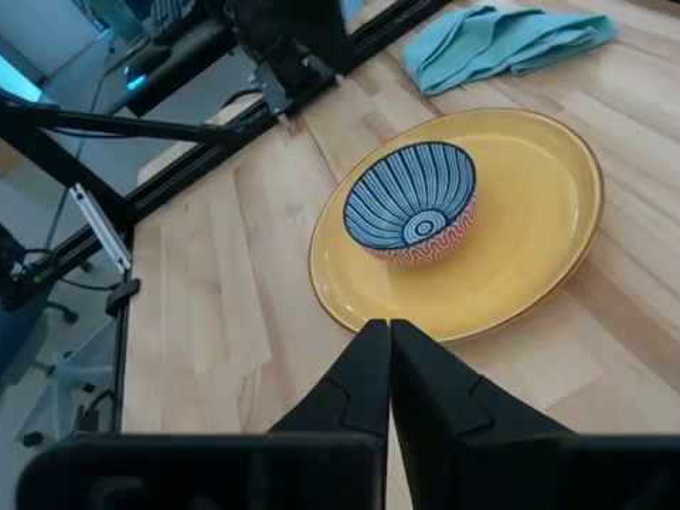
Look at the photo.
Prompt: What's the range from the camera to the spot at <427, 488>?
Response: 7.3 centimetres

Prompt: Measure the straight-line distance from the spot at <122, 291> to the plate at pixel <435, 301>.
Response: 45.7 centimetres

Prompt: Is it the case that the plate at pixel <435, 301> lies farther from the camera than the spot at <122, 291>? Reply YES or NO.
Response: NO

